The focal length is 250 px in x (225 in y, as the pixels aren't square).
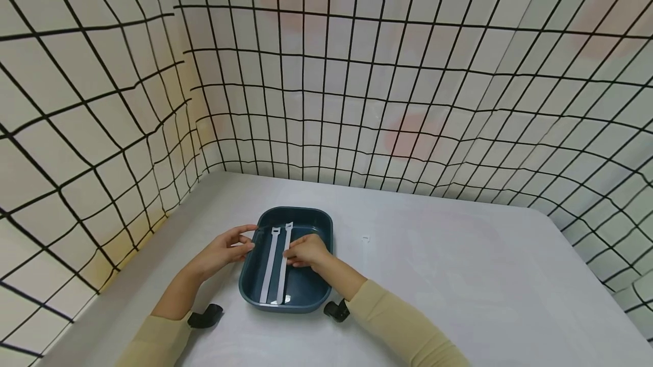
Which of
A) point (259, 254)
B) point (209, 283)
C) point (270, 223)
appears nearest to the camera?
point (209, 283)

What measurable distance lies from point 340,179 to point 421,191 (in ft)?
0.830

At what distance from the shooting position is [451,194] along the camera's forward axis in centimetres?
76.6

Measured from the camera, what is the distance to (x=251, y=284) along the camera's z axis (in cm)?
47.4

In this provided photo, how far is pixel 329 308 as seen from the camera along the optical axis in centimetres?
42.5

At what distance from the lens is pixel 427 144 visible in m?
0.654

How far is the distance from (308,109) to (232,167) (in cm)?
33.6

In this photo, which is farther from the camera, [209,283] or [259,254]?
[259,254]

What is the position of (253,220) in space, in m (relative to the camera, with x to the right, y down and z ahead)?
(-0.171, 0.101, 0.618)

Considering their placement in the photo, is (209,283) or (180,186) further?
(180,186)

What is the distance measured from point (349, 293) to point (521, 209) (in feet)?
1.981

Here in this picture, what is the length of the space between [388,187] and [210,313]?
592mm

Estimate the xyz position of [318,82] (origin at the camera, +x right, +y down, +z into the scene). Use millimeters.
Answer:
(-6, -271, 590)

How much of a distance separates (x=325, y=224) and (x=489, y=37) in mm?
529

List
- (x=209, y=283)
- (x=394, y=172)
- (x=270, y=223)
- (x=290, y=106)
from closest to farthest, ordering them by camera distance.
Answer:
1. (x=209, y=283)
2. (x=270, y=223)
3. (x=290, y=106)
4. (x=394, y=172)

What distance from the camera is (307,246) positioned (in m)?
0.459

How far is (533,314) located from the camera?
0.465 meters

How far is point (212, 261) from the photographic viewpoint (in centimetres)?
42.2

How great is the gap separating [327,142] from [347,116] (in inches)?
4.10

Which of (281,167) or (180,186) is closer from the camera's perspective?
(180,186)

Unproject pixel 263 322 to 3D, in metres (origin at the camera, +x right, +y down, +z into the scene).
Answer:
(-0.101, 0.269, 0.433)

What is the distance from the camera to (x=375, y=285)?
0.374m

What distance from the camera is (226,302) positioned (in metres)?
0.452
